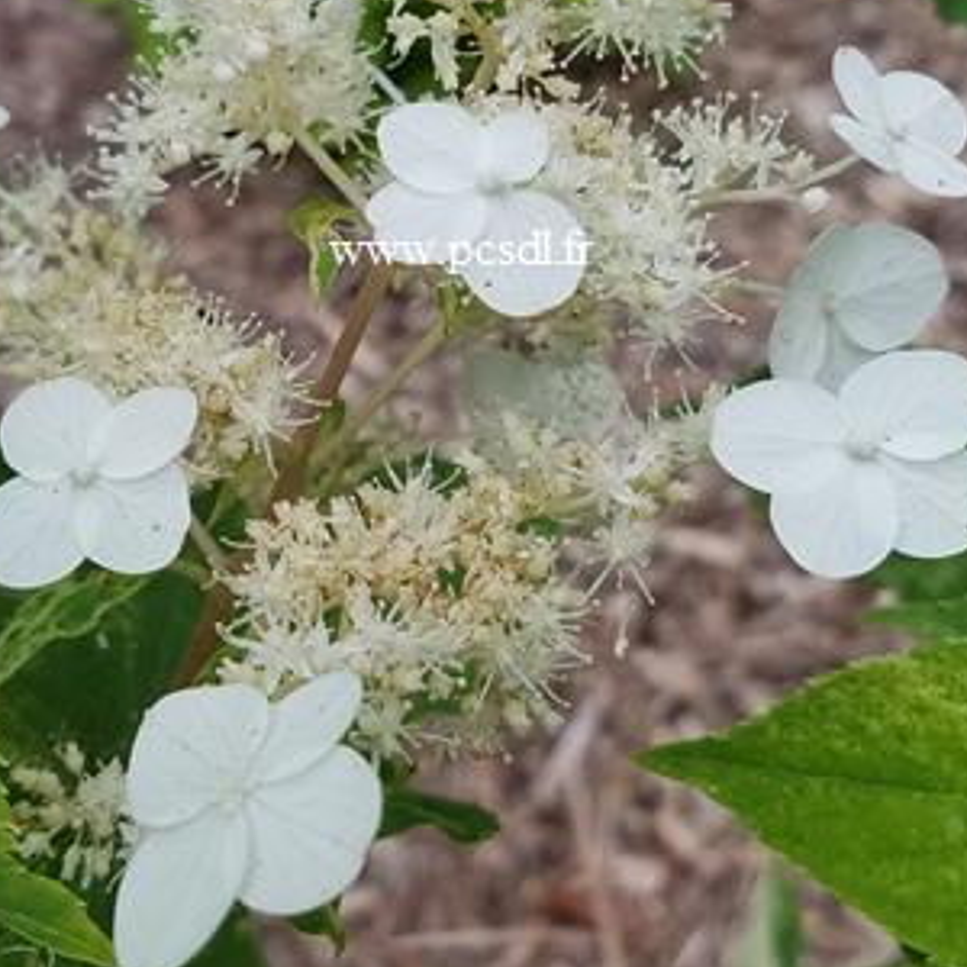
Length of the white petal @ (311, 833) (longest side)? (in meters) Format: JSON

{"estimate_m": 0.020}

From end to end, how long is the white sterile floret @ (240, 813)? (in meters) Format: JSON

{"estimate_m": 0.040}

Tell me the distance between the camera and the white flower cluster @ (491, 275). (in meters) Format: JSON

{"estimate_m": 0.365}

